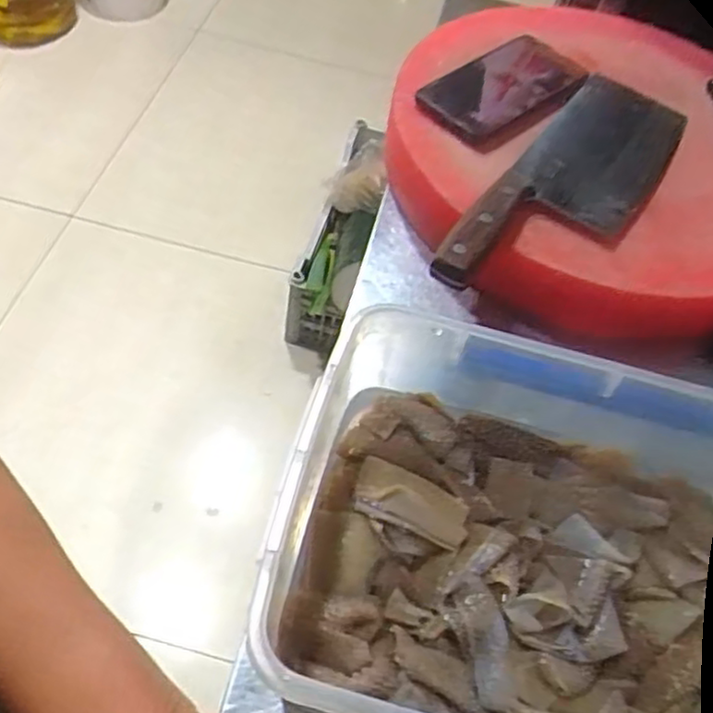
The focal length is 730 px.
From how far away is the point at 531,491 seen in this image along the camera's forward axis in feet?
1.403

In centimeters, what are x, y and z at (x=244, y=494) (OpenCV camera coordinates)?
(-20.2, 24.8, 130.5)

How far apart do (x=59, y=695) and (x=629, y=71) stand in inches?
29.08

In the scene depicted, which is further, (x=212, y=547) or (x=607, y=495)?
(x=212, y=547)

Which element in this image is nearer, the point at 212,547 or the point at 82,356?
the point at 212,547

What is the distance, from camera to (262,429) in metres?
1.357

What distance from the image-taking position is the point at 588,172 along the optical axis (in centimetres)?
56.3

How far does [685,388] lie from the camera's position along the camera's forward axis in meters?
0.406

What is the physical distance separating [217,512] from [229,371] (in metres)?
0.280

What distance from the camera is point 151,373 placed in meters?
1.421

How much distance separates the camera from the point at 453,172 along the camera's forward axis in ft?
1.890

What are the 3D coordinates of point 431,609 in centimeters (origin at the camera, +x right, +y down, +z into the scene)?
(4.0, 13.3, 38.4)

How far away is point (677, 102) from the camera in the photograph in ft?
2.262

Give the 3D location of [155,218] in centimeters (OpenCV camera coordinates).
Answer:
(-46.2, -31.8, 167.0)

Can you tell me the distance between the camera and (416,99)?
23.51 inches

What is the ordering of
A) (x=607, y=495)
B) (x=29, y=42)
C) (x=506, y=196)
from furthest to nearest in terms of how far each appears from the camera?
(x=29, y=42)
(x=506, y=196)
(x=607, y=495)

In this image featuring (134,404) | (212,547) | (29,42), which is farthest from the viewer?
(29,42)

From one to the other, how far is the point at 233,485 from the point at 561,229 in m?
0.926

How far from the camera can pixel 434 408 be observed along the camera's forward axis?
17.53 inches

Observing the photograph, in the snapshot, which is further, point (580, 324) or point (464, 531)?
point (580, 324)

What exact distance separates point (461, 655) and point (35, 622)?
21.2 cm

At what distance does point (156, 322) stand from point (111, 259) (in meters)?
0.222

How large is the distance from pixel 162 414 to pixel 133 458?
9.9 centimetres
